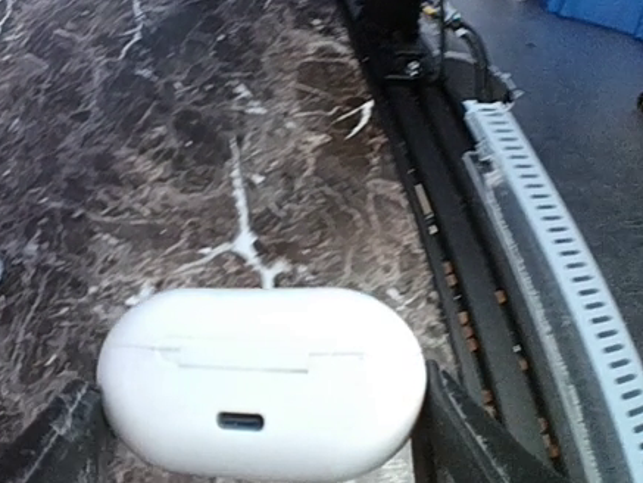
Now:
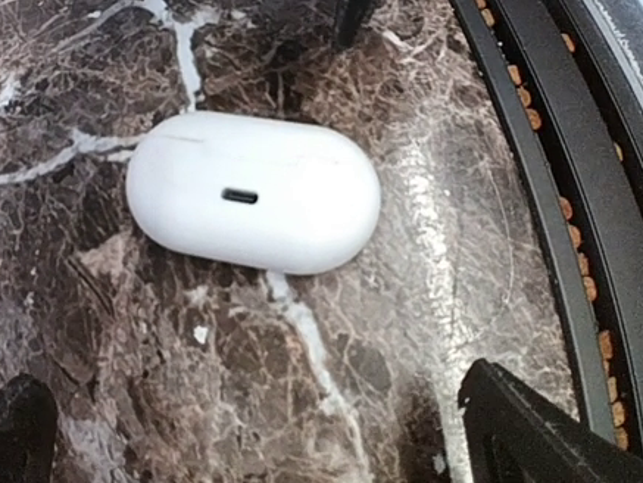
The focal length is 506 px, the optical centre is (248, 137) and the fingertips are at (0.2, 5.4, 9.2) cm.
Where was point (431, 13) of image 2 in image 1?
[418, 278]
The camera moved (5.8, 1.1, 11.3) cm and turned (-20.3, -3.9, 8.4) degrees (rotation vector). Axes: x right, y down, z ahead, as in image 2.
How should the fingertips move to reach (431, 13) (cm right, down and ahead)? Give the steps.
Match in image 1: (418, 278)
Lens distortion: too large to triangulate
Estimated depth ≈ 17.2 cm
Right of the camera ≈ 6.7 cm
Down from the camera ≈ -4.5 cm
From the fingertips = (right, down, depth) - fingertips = (6.7, -4.5, 17.2) - (0.2, 5.4, 9.2) = (6.5, -9.9, 8.0) cm
Between the fingers? no
